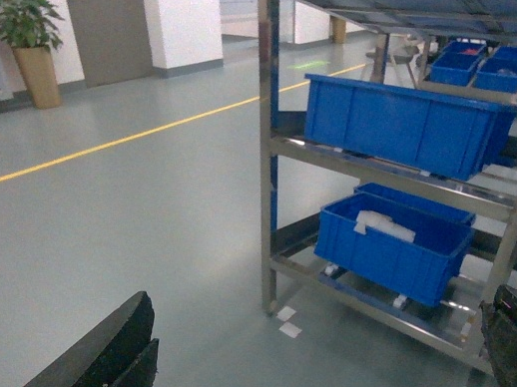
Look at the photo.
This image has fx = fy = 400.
Prompt: Do you know how wide the dark-blue crate at pixel x=416, y=268 is? (Unit: m) A rough figure will do.
Response: 0.43 metres

